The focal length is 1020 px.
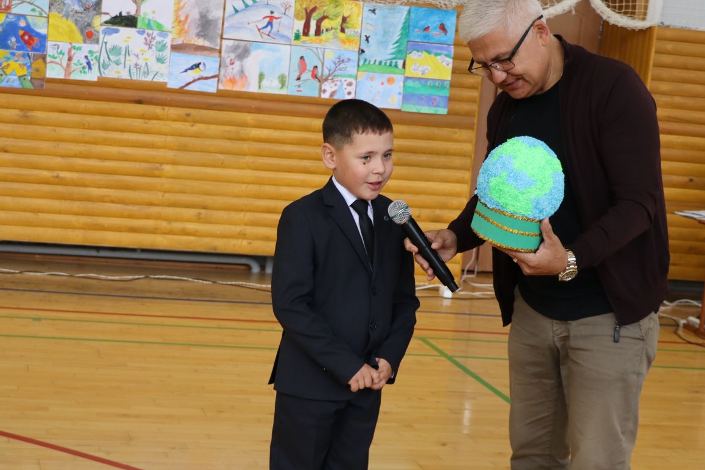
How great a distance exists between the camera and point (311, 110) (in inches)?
302

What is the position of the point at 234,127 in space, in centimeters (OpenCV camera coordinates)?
(-87, -79, 757)

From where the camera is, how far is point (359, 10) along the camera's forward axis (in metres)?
7.61

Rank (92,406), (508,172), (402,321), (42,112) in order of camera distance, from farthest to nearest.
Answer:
(42,112) > (92,406) > (402,321) > (508,172)

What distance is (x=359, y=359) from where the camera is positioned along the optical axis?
7.95 ft

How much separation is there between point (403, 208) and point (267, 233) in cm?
531

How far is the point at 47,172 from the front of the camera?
7.34 m

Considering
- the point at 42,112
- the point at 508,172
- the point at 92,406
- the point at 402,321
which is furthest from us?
the point at 42,112

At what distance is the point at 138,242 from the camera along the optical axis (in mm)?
7514

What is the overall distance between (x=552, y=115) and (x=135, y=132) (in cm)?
551

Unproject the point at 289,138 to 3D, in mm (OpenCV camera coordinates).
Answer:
(-473, -713, 7643)

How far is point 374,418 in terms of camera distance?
101 inches

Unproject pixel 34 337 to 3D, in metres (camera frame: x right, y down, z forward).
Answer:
(-1.65, 0.53, 5.23)

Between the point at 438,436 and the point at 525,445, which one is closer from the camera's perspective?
the point at 525,445

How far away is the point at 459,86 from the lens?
793 cm

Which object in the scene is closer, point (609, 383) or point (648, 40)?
point (609, 383)

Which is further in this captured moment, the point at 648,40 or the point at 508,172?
the point at 648,40

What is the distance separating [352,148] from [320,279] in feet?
1.06

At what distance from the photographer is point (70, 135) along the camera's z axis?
24.1 feet

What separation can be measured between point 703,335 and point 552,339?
494 centimetres

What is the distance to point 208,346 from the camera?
17.8 ft

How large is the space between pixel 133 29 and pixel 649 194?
5.75 meters

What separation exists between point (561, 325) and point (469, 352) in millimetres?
3562
